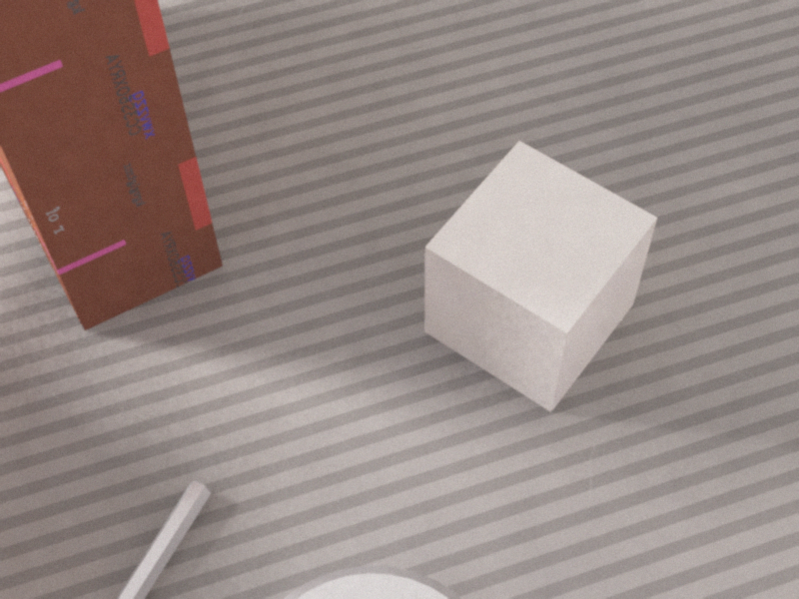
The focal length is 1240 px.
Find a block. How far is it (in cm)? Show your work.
Location: (534, 273)
Edge pixels: (473, 362), (590, 180)
Size in the image = sqrt((590 - 473)**2 + (362 - 180)**2) = 216 px
Real size ~ 8.1 cm
Distance from the camera = focal length * real size / size in the image = 1240 * 8.1 / 216 = 46.5 cm
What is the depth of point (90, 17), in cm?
36.3
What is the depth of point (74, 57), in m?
0.37
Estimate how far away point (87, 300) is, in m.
0.47
